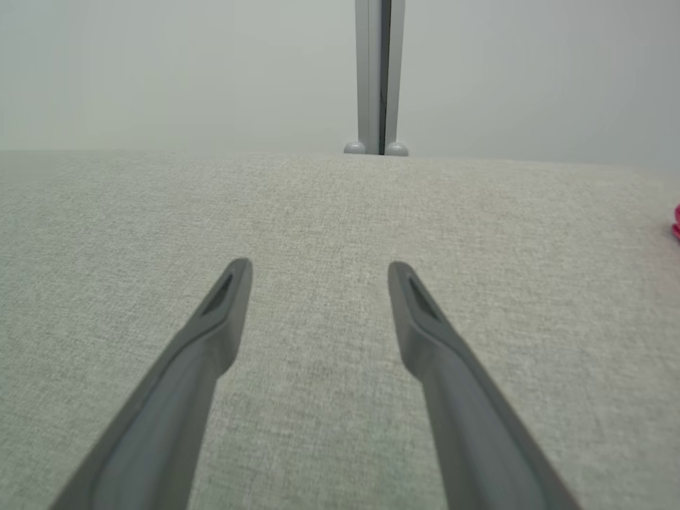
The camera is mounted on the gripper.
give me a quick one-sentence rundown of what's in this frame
Two grey gripper fingers reach over a mostly empty, fabric-like pale surface, with a white wall and metal uprights behind and a bit of something red at the right edge.
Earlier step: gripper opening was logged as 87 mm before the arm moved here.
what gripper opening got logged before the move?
87 mm
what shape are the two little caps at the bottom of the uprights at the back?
rounded, dome-like
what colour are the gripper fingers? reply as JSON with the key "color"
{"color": "grey"}
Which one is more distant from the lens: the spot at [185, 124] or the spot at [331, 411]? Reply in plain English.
My answer is the spot at [185, 124].
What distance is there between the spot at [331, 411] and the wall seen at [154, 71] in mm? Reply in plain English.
664 millimetres or so.
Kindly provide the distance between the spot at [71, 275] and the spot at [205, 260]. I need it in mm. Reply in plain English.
I get 79 millimetres.
